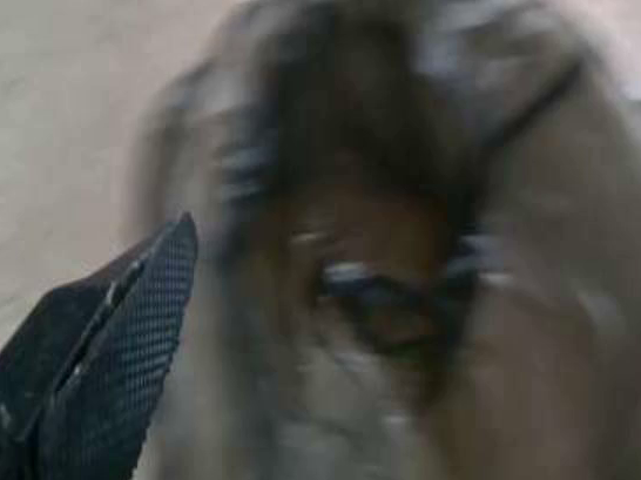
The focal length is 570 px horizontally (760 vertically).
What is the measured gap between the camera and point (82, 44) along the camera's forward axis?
1.545 ft

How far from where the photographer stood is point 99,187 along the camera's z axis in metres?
0.43

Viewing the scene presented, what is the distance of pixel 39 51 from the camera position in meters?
0.45

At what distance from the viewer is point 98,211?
1.397ft

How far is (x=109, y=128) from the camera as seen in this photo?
0.45m

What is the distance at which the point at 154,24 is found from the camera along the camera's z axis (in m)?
0.50

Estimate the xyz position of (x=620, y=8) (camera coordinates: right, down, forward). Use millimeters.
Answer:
(456, -264, 824)

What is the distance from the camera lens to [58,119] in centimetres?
44.1

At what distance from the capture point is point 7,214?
404 millimetres

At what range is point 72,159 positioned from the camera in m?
0.43
